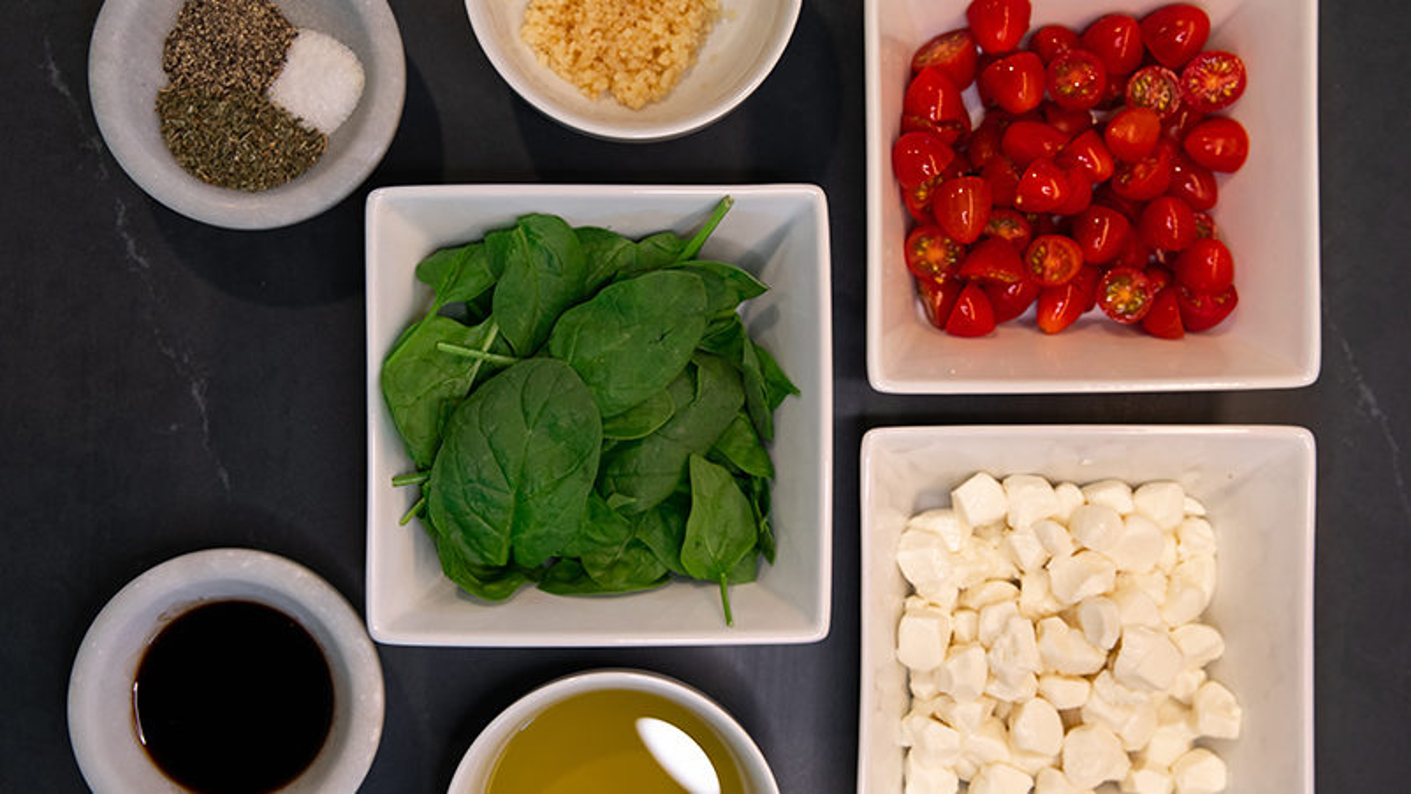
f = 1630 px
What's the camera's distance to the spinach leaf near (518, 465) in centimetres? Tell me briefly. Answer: Somewhere near 50.1 cm.
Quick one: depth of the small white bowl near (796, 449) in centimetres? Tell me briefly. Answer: I'd say 53.6 cm.
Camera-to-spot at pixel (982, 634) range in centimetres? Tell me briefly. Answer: 56.3 cm or so.
